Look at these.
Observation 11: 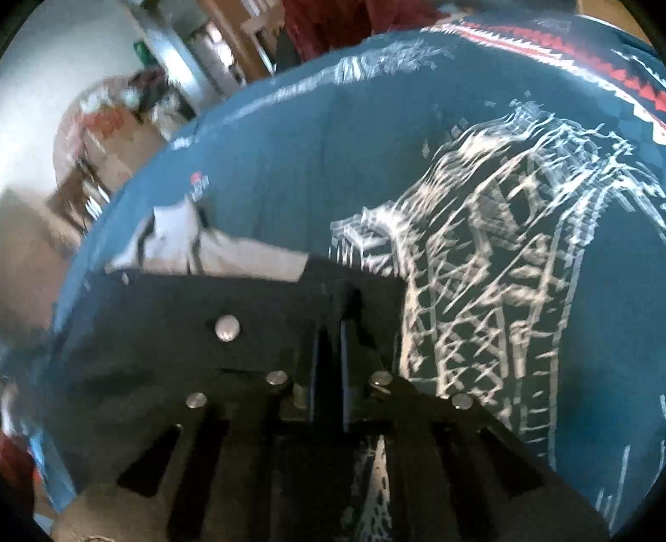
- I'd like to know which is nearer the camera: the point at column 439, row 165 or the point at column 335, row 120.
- the point at column 439, row 165
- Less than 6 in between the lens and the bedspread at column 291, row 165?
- no
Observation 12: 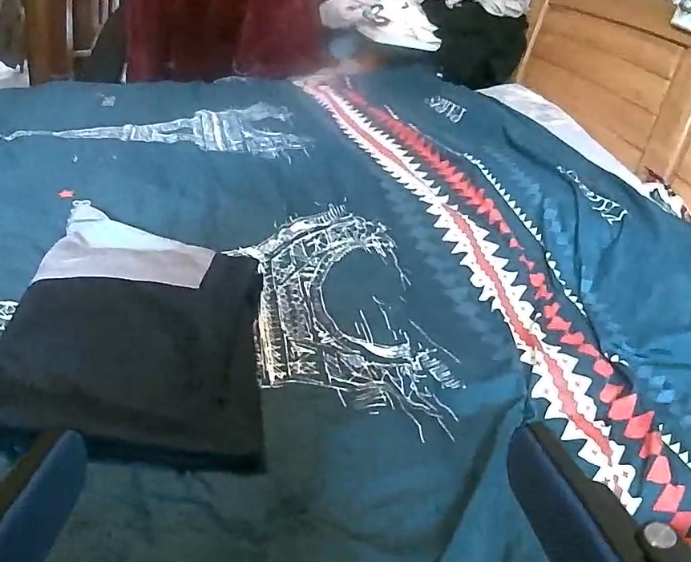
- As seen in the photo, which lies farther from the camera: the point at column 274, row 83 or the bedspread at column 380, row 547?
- the point at column 274, row 83
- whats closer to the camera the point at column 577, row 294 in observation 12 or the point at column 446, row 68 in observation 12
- the point at column 577, row 294 in observation 12
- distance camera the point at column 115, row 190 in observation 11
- approximately 46.6 in
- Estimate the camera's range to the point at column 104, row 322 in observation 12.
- approximately 17.0 in
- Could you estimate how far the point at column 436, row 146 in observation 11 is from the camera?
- approximately 6.8 in
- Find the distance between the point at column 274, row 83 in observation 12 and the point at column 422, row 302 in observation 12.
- approximately 39.1 in
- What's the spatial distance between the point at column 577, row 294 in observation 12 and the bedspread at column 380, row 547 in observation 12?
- approximately 17.1 in
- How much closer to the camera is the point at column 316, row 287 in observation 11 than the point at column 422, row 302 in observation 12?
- 16.1 in
